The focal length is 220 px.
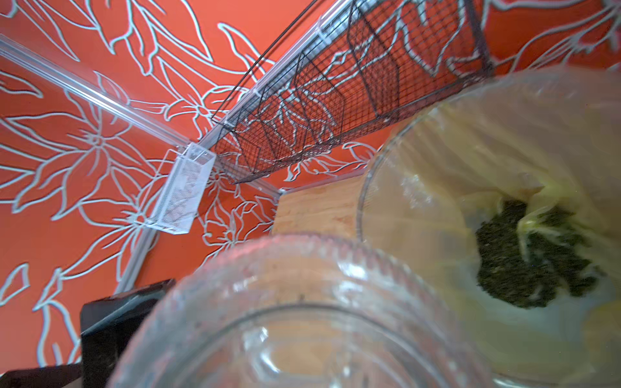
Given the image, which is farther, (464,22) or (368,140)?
(368,140)

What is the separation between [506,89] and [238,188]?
0.880 meters

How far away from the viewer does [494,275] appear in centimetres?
36.5

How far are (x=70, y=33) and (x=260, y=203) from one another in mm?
721

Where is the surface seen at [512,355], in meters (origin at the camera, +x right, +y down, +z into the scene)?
(0.320, 0.238, 0.332)

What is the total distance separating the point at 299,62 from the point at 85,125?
0.683m

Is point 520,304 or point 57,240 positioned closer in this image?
point 520,304

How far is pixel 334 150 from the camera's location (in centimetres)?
67.7

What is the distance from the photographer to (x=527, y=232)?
0.350m

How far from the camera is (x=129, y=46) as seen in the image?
481mm

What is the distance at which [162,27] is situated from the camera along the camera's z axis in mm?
425

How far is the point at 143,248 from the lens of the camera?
0.677 meters

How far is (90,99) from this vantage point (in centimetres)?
64.9

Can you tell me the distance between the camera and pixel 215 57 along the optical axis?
462 millimetres

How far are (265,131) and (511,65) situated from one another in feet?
1.775

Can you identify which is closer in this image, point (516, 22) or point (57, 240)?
point (516, 22)

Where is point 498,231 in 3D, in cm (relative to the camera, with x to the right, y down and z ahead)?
(33.8, 6.8, 37.7)

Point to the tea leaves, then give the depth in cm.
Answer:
(524, 265), 34.5 cm
